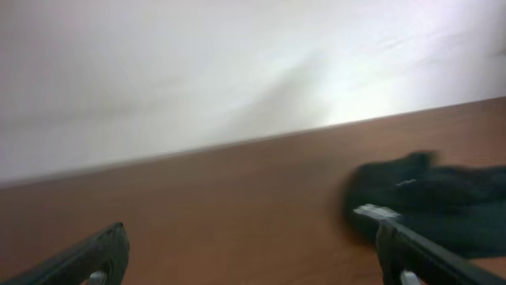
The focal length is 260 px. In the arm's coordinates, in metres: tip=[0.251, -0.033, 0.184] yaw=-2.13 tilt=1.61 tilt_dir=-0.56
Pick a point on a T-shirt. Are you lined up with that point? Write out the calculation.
T-shirt: pixel (439, 207)
Where the gripper would land, going straight down: below the picture
Error right in the picture ≈ 0.261 m
Error up in the picture ≈ 0.240 m
Picture right, in the arm's axes = (cos(yaw), sin(yaw)) = (cos(-2.13), sin(-2.13)) = (-0.531, -0.848)
Picture up, in the arm's axes = (-sin(yaw), cos(yaw)) = (0.848, -0.531)
Move = error right · picture right + error up · picture up = 0.261 · (-0.531, -0.848) + 0.240 · (0.848, -0.531) = (0.065, -0.349) m
Goal = tip + move = (0.251, -0.033) + (0.065, -0.349) = (0.316, -0.382) m
Distance to move = √(0.065² + (-0.349)²) = 0.355 m
Lined up (within 0.02 m)? 0.355 ≥ 0.02, so no
